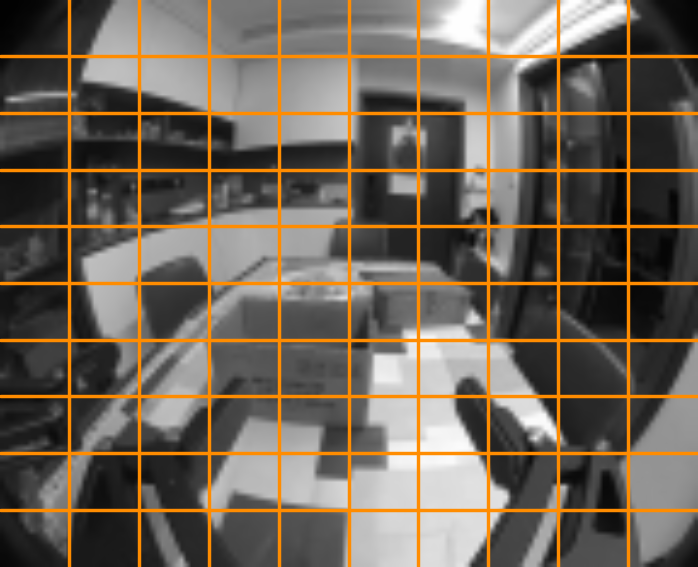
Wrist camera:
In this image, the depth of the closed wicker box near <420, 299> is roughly 65 centimetres.
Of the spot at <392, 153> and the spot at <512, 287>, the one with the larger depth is the spot at <392, 153>.
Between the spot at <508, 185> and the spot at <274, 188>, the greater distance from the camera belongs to the spot at <274, 188>.
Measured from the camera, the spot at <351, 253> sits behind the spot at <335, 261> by 54 centimetres.
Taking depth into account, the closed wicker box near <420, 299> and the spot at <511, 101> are 203 centimetres apart.
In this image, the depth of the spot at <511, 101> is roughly 140 centimetres.
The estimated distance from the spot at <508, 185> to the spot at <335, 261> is 156 centimetres.
